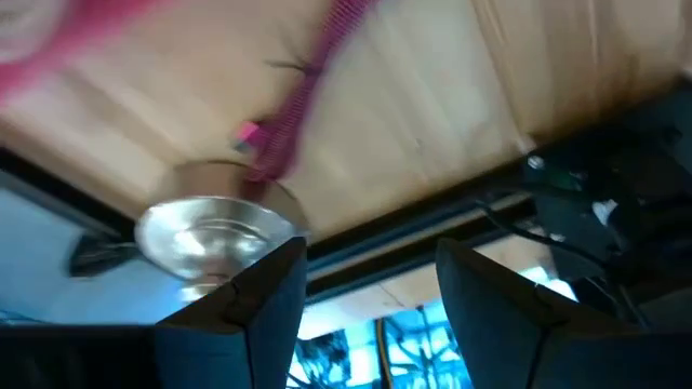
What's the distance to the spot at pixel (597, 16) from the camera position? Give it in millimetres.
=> Approximately 197 millimetres.
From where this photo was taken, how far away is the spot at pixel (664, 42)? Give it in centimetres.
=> 21 centimetres, roughly.
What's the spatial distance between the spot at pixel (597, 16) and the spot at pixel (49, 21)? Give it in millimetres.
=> I'd say 291 millimetres.
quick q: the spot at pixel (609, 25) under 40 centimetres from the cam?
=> Yes.
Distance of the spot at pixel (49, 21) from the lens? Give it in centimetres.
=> I'd estimate 17 centimetres.
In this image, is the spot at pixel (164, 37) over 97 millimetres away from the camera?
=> Yes.
